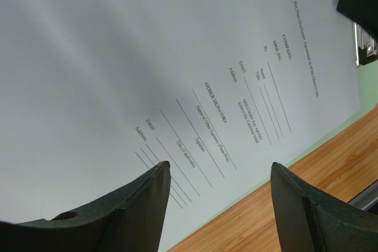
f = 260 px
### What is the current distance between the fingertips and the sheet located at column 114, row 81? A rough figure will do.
About 8 centimetres.

